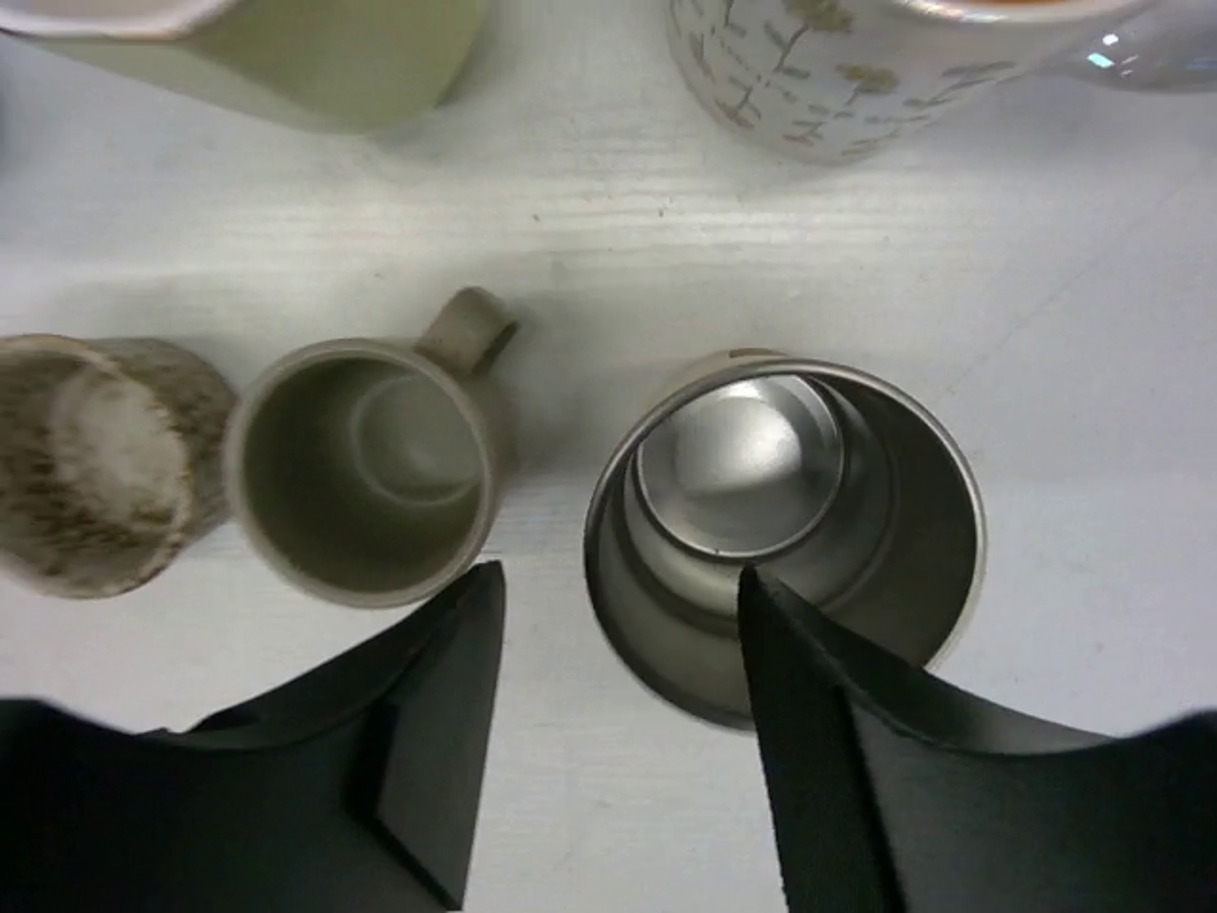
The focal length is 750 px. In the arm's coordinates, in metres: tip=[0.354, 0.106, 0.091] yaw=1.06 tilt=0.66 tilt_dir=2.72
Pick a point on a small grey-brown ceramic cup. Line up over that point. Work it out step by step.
Small grey-brown ceramic cup: at (369, 446)
Where the gripper would land: (621, 538)
Error right in the picture ≈ -0.078 m
Error up in the picture ≈ 0.008 m
Picture right, in the arm's axes = (cos(yaw), sin(yaw)) = (cos(1.06), sin(1.06)) = (0.489, 0.872)
Picture up, in the arm's axes = (-sin(yaw), cos(yaw)) = (-0.872, 0.489)
Move = error right * picture right + error up * picture up = -0.078 * (0.489, 0.872) + 0.008 * (-0.872, 0.489) = (-0.045, -0.064) m
Goal = tip + move = (0.354, 0.106) + (-0.045, -0.064) = (0.309, 0.042) m
Length of the move = sqrt((-0.045)^2 + (-0.064)^2) = 0.078 m
Lined up already (within 0.02 m)? 0.078 >= 0.02, so no
